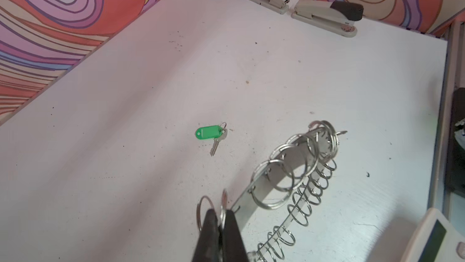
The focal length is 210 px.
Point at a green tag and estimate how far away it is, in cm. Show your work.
Location: (207, 132)
Opposite edges: (195, 134), (222, 130)
Apparent size = sqrt((222 - 195)^2 + (134 - 130)^2) = 27 px
Real size: about 5.1 cm
Distance from the camera = focal length * real size / apparent size = 210 * 5.1 / 27 = 39.7 cm
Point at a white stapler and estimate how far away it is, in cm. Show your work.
Location: (333, 16)
Opposite edges: (298, 1), (354, 21)
Apparent size = sqrt((354 - 298)^2 + (21 - 1)^2) = 59 px
Real size: about 13.5 cm
Distance from the camera = focal length * real size / apparent size = 210 * 13.5 / 59 = 48.1 cm
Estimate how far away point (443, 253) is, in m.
0.240
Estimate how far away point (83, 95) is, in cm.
46.1
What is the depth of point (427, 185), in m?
0.305
